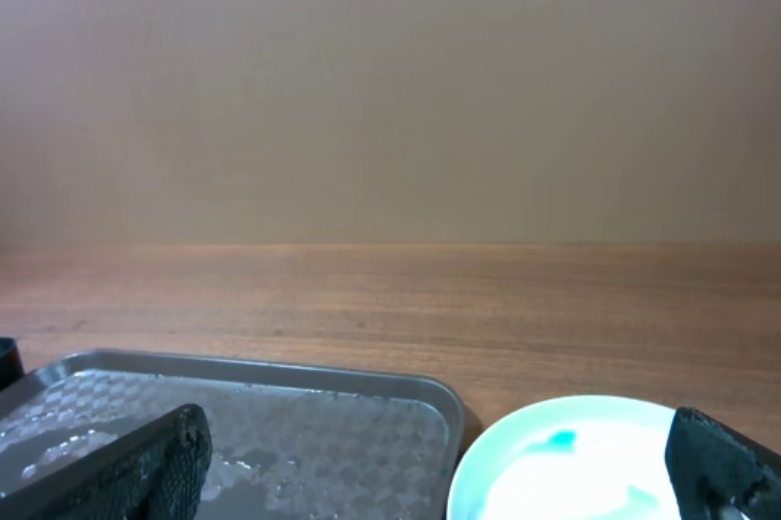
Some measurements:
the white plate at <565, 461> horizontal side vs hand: right
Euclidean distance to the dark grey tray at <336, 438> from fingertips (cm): 28
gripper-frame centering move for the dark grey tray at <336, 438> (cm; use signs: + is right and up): [-7, -19]
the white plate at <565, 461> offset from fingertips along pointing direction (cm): 15
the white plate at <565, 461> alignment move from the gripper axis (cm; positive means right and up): [8, -17]
